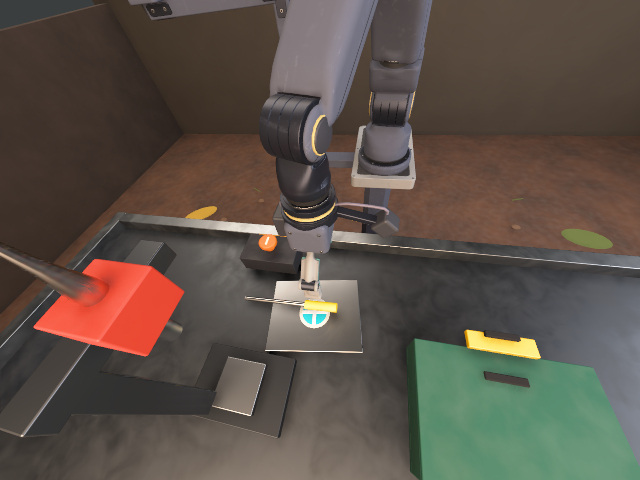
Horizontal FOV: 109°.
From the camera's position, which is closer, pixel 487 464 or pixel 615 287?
pixel 487 464

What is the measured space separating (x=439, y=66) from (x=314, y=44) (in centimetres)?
245.9

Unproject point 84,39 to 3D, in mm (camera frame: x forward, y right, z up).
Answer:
(1898, -1955, 1664)

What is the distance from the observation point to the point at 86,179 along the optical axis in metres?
2.00

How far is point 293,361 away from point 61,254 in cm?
252.4

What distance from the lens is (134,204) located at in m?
2.19

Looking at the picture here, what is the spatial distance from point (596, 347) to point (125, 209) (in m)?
2.95

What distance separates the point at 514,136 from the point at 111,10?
3.96 meters

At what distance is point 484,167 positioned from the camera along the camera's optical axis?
2.03m

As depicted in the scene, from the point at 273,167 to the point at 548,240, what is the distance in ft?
7.49

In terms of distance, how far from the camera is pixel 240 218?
1934 mm

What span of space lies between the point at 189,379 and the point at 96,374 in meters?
0.29

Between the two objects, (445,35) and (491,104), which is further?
(491,104)

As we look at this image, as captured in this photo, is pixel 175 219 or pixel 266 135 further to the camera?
pixel 175 219

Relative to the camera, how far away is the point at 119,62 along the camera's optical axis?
2169 millimetres

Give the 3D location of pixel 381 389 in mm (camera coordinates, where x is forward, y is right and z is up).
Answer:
(418, 112, -273)

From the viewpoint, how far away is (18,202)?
1.62 metres

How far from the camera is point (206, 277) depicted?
1.970ft

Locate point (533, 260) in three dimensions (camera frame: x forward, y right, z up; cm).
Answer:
(51.2, 47.8, -4.6)

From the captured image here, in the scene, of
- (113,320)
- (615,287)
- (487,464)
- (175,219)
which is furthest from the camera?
(175,219)

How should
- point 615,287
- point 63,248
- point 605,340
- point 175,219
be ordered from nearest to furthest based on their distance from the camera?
point 605,340 → point 615,287 → point 175,219 → point 63,248

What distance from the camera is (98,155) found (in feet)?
6.79

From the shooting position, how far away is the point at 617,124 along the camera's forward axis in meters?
2.05
